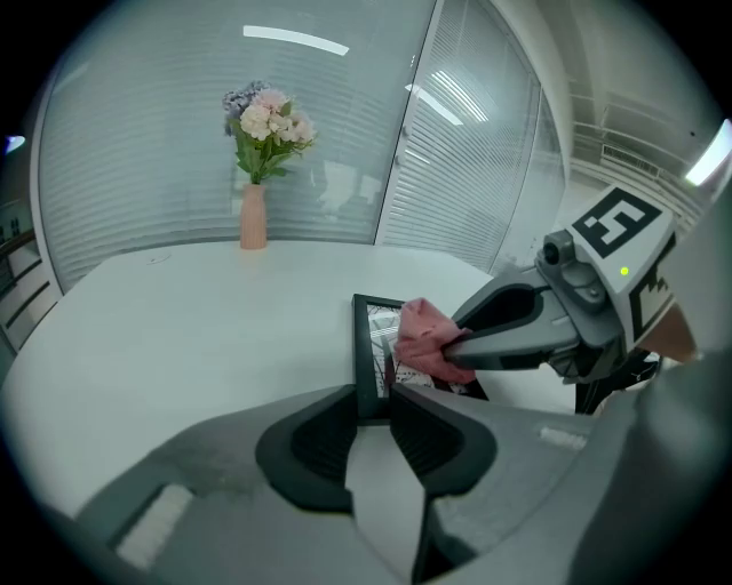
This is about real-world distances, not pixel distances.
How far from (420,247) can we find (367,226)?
0.868 feet

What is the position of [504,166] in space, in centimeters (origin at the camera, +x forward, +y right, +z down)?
(66.8, 74.7, -70.9)

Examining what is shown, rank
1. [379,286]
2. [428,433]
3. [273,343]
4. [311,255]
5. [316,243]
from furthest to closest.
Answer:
[316,243] > [311,255] > [379,286] > [273,343] > [428,433]

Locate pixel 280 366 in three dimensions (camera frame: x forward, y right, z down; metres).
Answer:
(0.123, -0.070, 0.057)

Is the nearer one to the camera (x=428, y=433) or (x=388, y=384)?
(x=428, y=433)

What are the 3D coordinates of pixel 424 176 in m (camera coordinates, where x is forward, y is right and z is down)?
(0.517, 0.194, -0.412)

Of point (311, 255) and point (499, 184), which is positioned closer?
point (311, 255)

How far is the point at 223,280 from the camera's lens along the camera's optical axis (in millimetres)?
202

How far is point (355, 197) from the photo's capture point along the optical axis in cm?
46.0

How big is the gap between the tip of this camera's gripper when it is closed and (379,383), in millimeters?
20

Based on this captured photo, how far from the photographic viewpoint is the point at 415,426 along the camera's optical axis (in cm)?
7.2

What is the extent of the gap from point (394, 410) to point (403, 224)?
59.5 cm

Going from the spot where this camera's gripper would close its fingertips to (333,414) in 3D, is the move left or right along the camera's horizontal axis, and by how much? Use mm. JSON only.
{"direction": "left", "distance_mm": 26}

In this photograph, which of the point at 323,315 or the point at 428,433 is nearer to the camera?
the point at 428,433

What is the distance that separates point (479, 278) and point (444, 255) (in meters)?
0.229

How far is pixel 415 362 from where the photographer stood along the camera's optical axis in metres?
0.135

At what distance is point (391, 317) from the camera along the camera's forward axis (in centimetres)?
20.3

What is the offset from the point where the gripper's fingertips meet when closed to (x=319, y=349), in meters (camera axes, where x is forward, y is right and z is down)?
(0.039, -0.053, -0.004)

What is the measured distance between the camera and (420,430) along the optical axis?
0.222 feet

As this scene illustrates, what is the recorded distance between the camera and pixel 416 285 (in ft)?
1.086

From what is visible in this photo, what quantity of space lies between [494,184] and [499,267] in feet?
2.245

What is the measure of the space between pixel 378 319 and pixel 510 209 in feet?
4.363

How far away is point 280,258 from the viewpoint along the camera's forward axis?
30.3 cm

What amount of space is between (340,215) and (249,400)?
18.99 inches

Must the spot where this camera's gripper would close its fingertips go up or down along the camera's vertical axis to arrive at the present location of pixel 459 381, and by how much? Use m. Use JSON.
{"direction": "down", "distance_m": 0.023}

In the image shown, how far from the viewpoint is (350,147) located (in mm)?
375

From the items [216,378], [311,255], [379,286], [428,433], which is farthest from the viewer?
[311,255]
